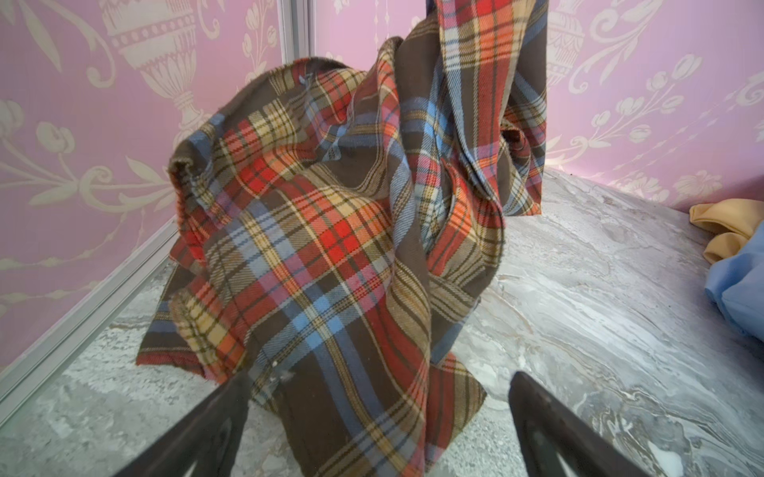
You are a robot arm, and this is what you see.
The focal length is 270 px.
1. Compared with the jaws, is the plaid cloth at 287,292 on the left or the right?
I'm going with left.
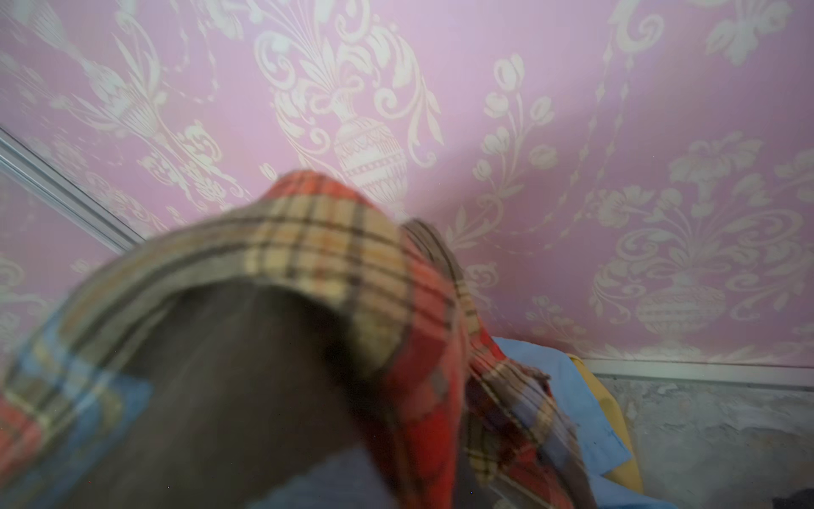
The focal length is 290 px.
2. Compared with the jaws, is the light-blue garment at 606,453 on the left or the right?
I'm going with right.
